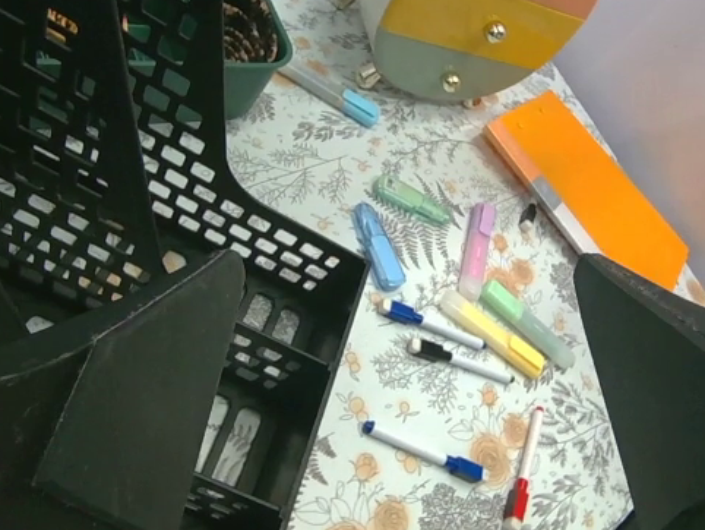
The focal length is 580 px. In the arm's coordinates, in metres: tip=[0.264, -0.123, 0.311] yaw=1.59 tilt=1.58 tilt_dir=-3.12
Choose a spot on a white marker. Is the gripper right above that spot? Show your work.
White marker: at (421, 349)
Going straight down, the gripper lands at: (153, 491)
Offset right in the picture ≈ 0.180 m
Offset up in the picture ≈ 0.131 m
Picture right, in the arm's axes = (cos(yaw), sin(yaw)) = (cos(1.59), sin(1.59)) = (-0.019, 1.000)
Picture up, in the arm's axes = (-sin(yaw), cos(yaw)) = (-1.000, -0.019)
Move = offset right × picture right + offset up × picture up = 0.180 × (-0.019, 1.000) + 0.131 × (-1.000, -0.019) = (-0.134, 0.178) m
Target = tip + move = (0.264, -0.123) + (-0.134, 0.178) = (0.130, 0.055) m
Length of the move = √((-0.134)² + 0.178²) = 0.223 m
Lined up (within 0.02 m)? 0.223 ≥ 0.02, so no
